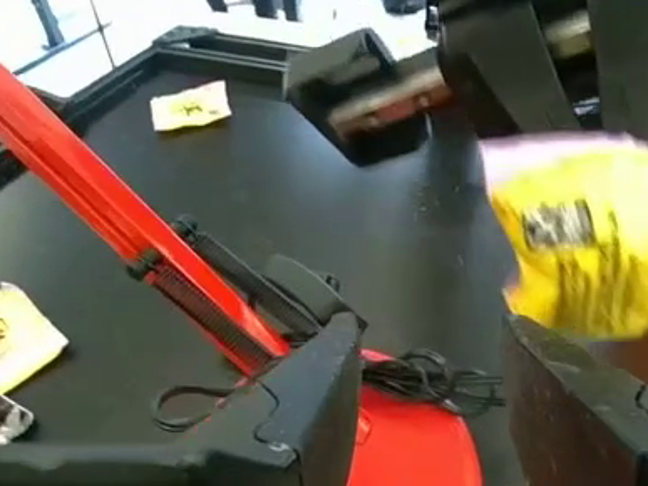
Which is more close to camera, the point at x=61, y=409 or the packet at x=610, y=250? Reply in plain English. I'd say the packet at x=610, y=250.
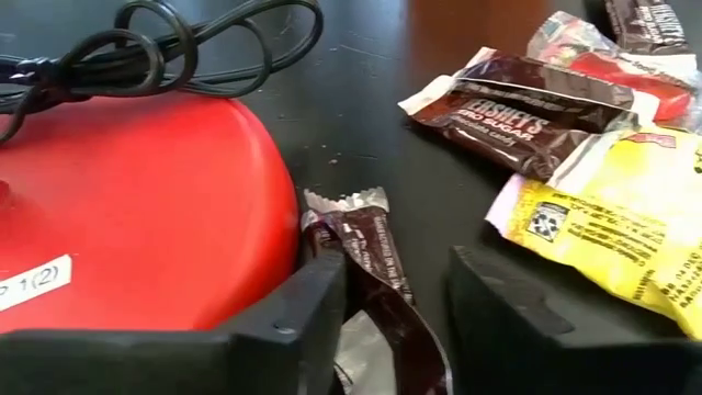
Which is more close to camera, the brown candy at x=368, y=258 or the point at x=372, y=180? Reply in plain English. I'd say the brown candy at x=368, y=258.
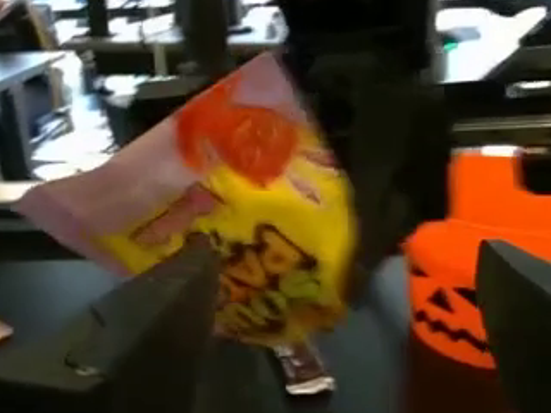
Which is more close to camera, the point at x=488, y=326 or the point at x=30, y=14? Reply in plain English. I'd say the point at x=488, y=326.
